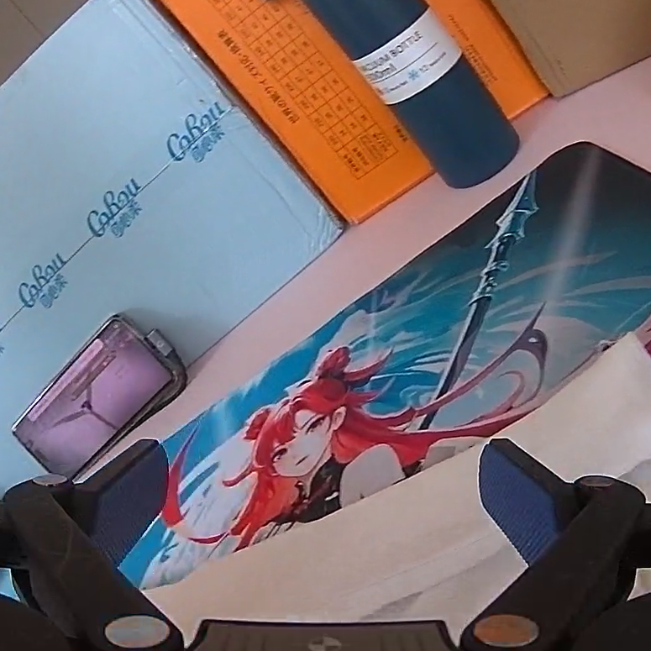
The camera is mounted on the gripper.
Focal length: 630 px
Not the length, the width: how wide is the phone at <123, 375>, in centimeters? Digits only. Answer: 7.8
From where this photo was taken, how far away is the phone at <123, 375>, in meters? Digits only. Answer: 0.507
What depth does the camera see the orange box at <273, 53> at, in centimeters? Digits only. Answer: 44.9
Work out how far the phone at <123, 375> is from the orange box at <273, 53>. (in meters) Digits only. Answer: 0.287
